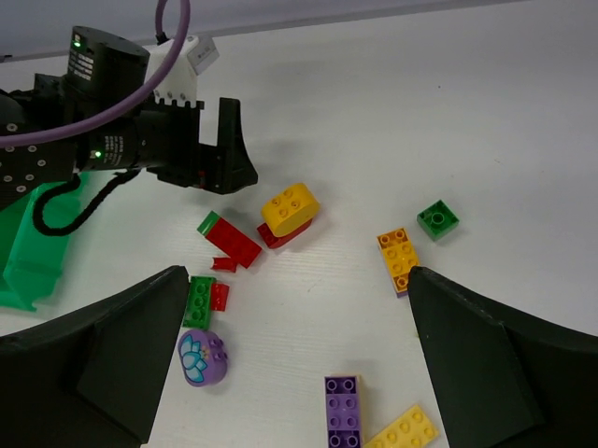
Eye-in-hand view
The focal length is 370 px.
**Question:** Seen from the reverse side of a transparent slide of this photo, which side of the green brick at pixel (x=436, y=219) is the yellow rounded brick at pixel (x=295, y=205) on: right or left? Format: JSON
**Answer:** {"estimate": "right"}

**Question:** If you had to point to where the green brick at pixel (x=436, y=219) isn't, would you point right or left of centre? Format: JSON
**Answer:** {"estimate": "left"}

